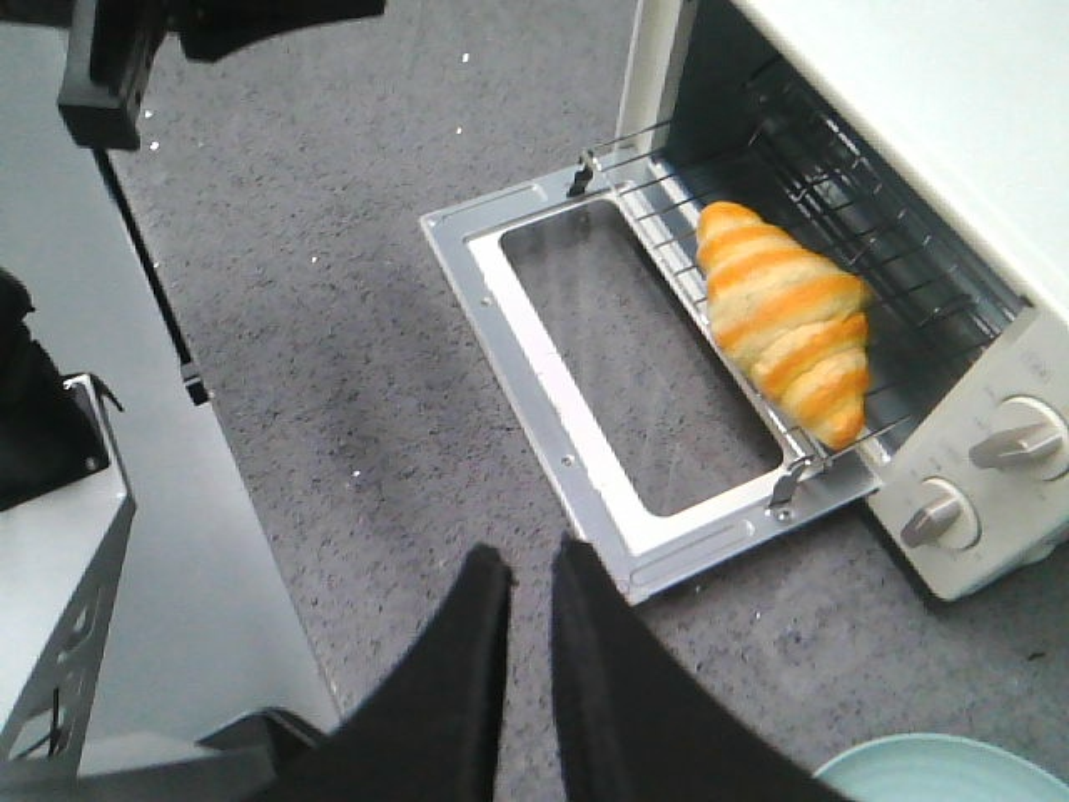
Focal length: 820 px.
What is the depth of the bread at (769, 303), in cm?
44.2
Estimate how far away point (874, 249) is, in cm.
54.7
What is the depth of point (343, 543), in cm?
45.1
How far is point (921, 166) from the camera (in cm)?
34.2
